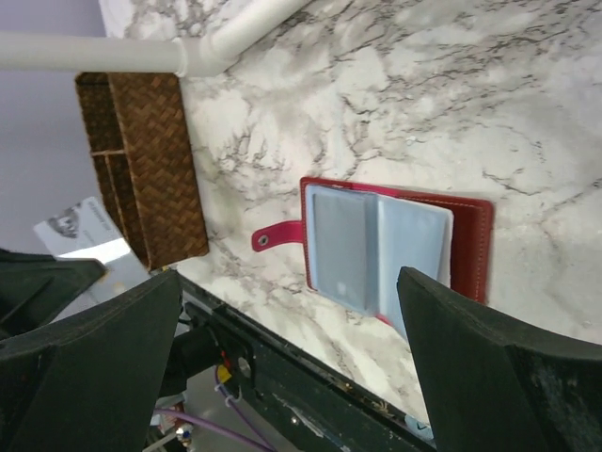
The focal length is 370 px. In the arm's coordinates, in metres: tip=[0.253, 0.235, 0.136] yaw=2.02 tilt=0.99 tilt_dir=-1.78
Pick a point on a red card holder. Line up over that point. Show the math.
Red card holder: pixel (473, 214)
Going straight down, the gripper lands at: (430, 223)
Offset right in the picture ~ 0.016 m
Offset up in the picture ~ 0.006 m
Picture right, in the arm's axes = (cos(yaw), sin(yaw)) = (cos(2.02), sin(2.02)) = (-0.434, 0.901)
Picture up, in the arm's axes = (-sin(yaw), cos(yaw)) = (-0.901, -0.434)
Move = offset right * picture right + offset up * picture up = 0.016 * (-0.434, 0.901) + 0.006 * (-0.901, -0.434) = (-0.012, 0.012) m
New position = tip + move = (0.253, 0.235) + (-0.012, 0.012) = (0.241, 0.247) m
Length of the move = sqrt((-0.012)**2 + 0.012**2) = 0.017 m
Lined up before the move (within 0.02 m)? 0.017 < 0.02, so yes
